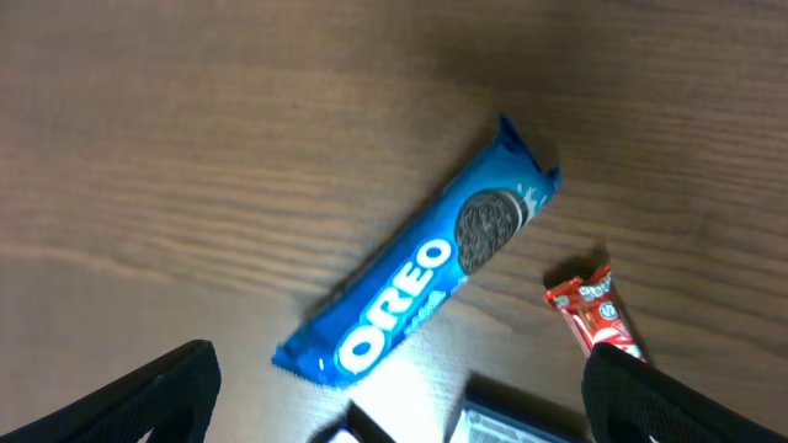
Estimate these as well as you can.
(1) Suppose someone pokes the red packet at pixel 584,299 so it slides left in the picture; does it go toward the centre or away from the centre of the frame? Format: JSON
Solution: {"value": "toward the centre"}
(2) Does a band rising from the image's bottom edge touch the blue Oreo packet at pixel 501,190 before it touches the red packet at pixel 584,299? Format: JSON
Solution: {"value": "no"}
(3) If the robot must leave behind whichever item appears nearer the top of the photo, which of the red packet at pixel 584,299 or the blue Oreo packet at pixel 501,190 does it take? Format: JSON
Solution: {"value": "the red packet"}
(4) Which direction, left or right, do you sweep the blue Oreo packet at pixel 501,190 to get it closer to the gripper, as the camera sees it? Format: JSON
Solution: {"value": "left"}
